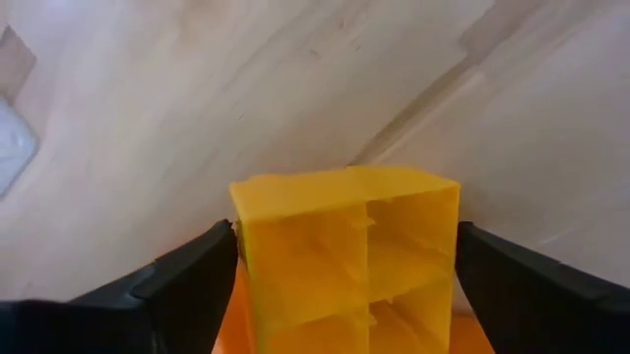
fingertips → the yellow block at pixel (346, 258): 1.7cm
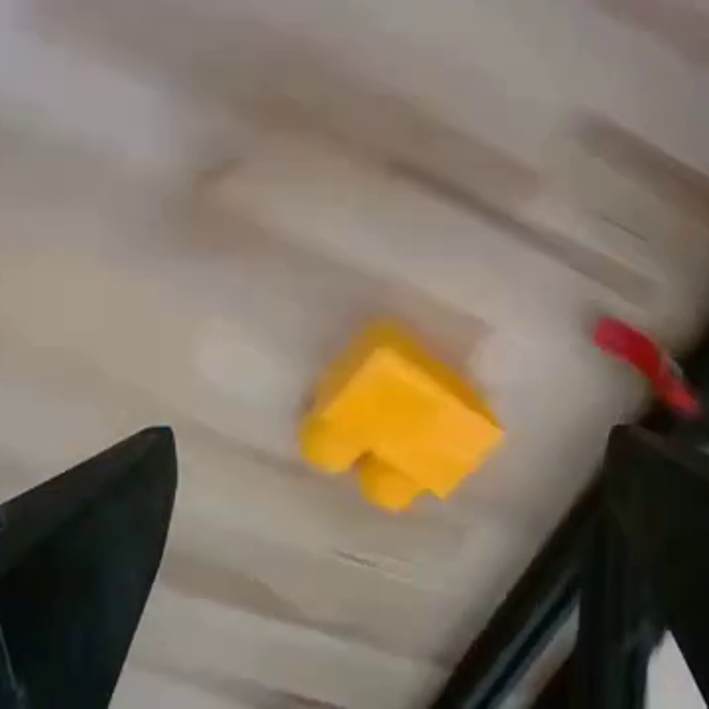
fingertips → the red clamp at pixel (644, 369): 20.3cm
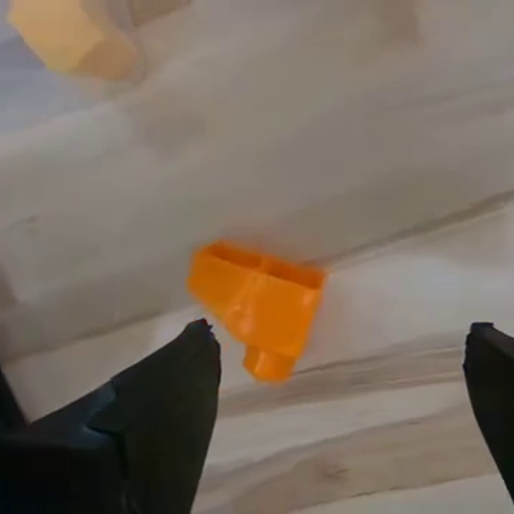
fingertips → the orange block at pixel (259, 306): 11.4cm
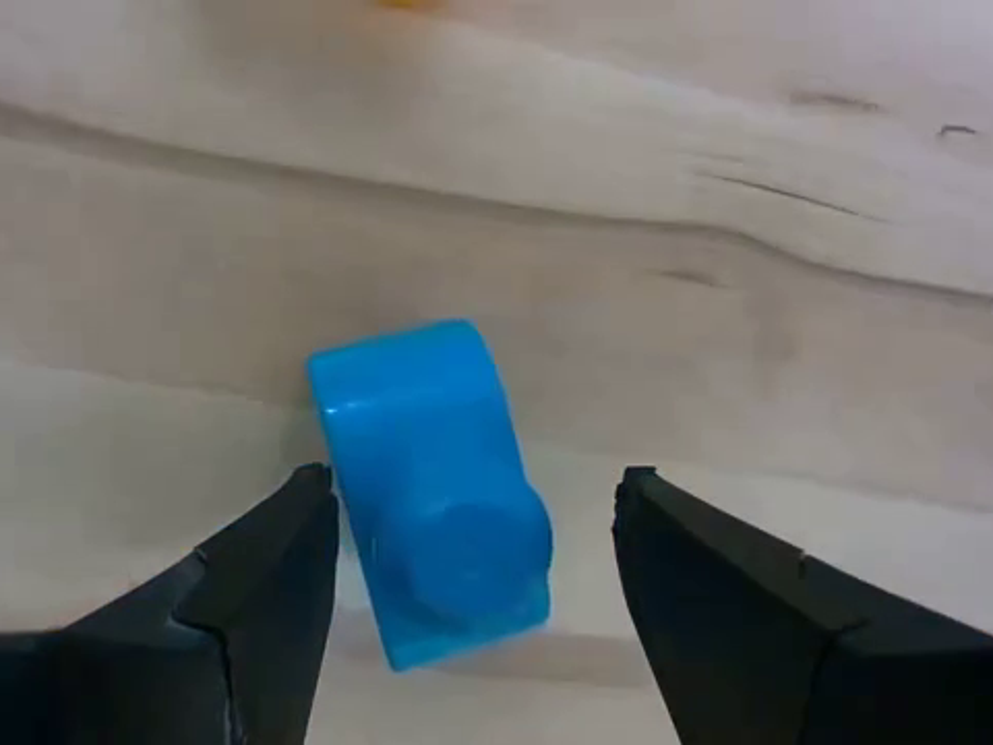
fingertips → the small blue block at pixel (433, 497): 0.8cm
